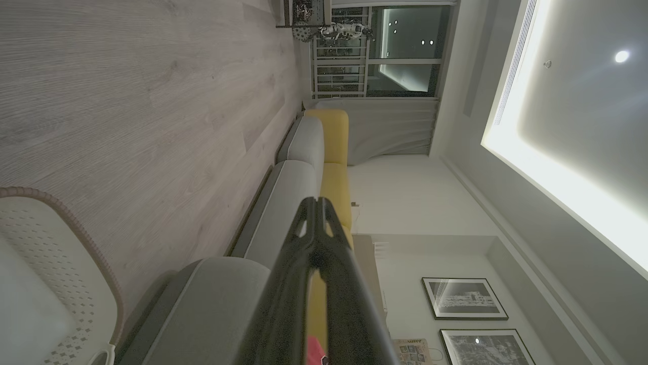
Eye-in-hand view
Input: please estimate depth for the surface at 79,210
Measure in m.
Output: 0.46
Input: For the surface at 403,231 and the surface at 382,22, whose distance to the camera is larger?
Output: surface at 382,22
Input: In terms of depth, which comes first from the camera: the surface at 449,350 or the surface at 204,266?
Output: surface at 204,266
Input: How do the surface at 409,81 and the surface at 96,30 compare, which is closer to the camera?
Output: surface at 96,30
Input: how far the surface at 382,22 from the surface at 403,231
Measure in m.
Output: 2.87
